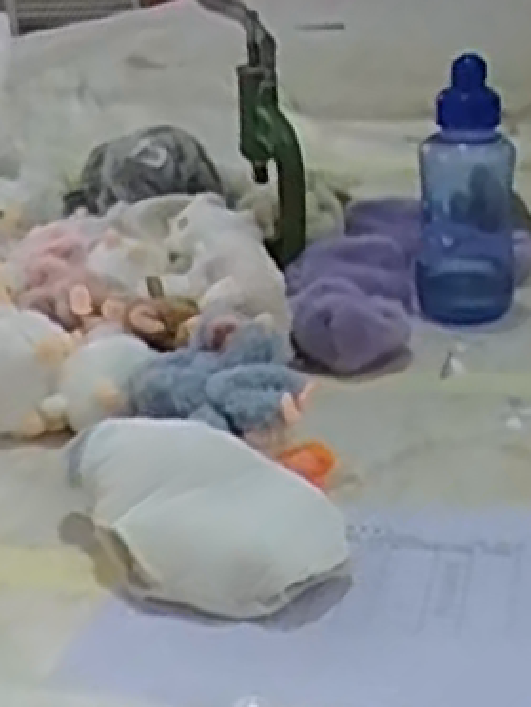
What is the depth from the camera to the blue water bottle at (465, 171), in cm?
110.6
